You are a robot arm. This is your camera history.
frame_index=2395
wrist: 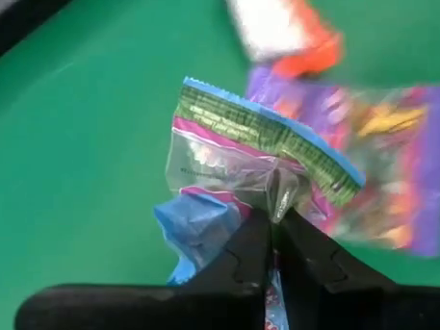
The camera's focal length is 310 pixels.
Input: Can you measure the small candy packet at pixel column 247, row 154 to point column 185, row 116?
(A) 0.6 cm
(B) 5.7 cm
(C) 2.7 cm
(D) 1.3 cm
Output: C
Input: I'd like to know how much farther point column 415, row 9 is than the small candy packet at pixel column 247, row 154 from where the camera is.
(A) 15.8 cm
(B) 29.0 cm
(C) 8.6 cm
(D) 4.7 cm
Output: D
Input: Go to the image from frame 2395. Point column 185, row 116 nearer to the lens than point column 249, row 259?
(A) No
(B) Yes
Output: A
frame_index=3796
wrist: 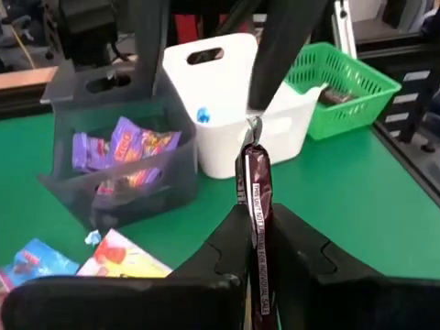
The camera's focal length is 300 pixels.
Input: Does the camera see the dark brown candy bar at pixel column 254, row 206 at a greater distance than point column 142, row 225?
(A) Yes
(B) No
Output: B
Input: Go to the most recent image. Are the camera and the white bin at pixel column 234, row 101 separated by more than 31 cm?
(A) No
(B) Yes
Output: B
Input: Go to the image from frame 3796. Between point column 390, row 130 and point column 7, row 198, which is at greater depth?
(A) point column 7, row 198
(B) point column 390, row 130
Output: B
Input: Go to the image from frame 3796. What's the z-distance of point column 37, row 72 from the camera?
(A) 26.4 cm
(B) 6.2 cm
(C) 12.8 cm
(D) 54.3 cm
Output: D
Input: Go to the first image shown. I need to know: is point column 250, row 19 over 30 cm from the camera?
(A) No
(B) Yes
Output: A
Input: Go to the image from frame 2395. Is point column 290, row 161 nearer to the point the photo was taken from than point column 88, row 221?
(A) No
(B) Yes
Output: B
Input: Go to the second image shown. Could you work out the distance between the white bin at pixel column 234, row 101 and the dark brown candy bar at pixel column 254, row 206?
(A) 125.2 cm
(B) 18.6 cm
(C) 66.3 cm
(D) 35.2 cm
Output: D
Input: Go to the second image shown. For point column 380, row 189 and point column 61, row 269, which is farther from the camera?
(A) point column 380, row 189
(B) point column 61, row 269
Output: A
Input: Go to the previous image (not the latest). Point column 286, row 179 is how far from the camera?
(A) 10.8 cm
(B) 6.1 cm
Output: A
